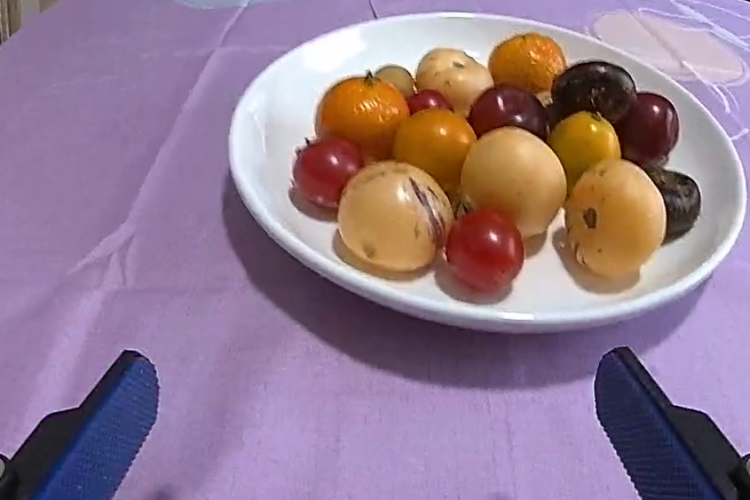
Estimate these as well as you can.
Input: Turning the photo upside down by flipping it top to bottom, on which side would the pale round fruit seen at <510, 174> appear, left or right?
A: right
B: left
Output: A
Input: After the wrist spins the camera 360 degrees about its viewing axis, where does the orange-yellow fruit seen at <525, 61> appear, left or right?
A: left
B: right
Output: B
